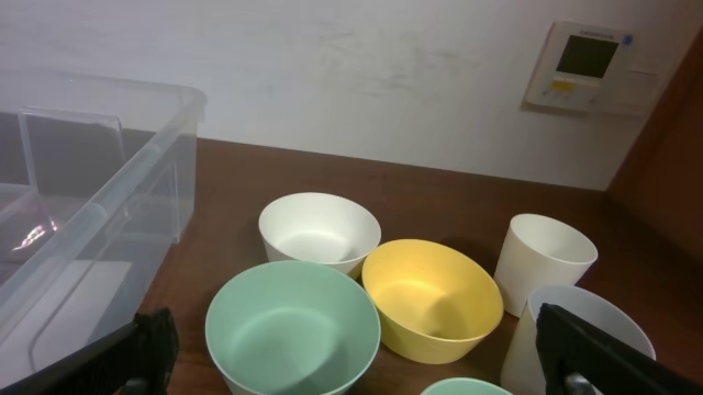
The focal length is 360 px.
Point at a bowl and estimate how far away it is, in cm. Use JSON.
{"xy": [293, 325], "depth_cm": 29.3}
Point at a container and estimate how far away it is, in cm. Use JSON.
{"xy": [433, 291], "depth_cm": 35.1}
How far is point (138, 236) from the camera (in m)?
0.27
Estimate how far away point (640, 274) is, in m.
0.44
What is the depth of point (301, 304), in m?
0.30
